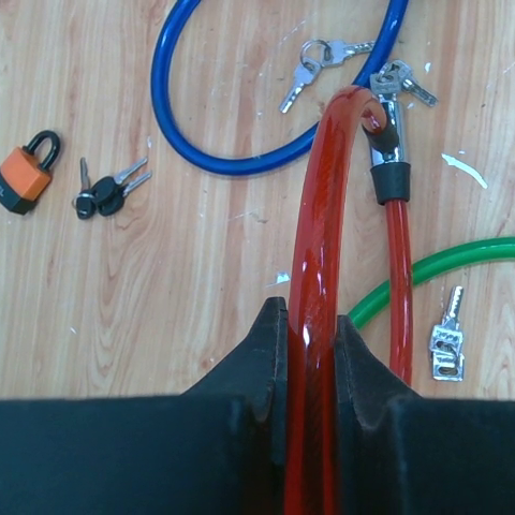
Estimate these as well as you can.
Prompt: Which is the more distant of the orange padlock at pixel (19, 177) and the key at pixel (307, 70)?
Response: orange padlock

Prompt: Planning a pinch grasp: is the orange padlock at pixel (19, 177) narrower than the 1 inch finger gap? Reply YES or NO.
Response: NO

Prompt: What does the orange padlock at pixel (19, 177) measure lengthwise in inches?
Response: 2.7

